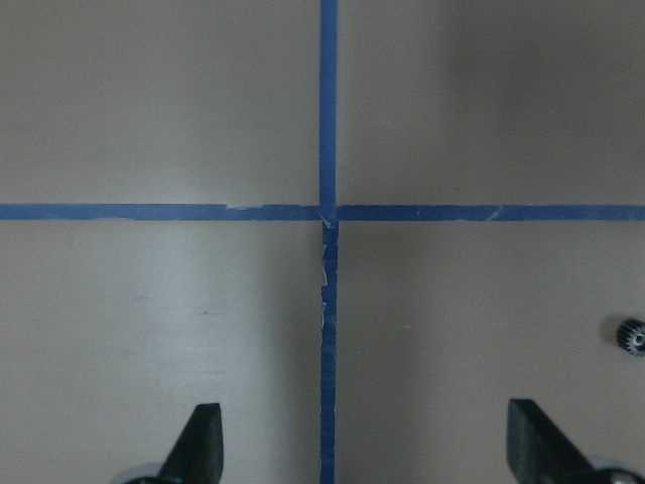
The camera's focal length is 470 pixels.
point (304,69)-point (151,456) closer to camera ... point (304,69)
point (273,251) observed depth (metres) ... 0.286
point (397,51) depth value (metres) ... 0.266
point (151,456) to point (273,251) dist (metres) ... 0.161
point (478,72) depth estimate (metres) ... 0.269
